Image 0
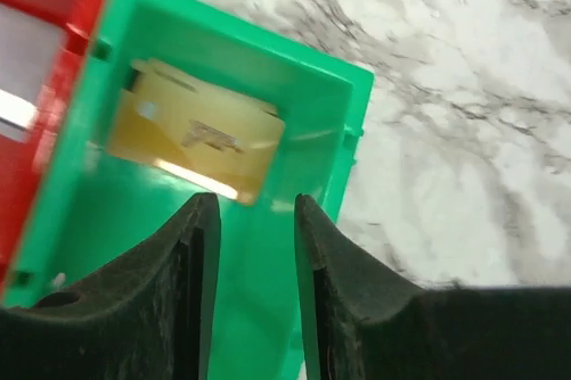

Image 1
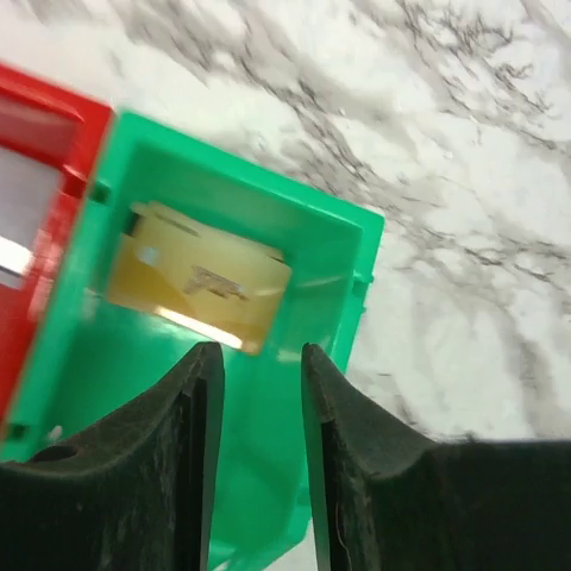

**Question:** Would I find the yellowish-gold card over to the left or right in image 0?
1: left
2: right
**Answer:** 1

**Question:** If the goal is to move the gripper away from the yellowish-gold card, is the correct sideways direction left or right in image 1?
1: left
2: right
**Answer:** 2

